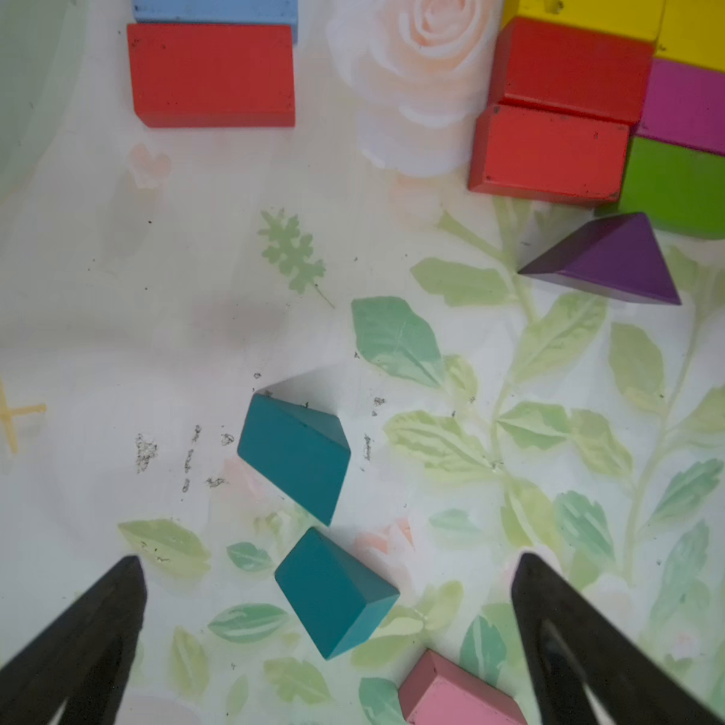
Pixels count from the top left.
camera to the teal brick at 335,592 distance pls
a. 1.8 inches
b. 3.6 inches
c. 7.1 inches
c.
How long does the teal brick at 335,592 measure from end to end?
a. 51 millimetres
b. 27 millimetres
a.
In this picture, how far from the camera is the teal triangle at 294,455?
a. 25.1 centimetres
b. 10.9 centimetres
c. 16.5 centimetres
c.
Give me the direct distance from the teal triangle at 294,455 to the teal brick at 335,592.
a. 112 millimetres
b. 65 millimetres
b.
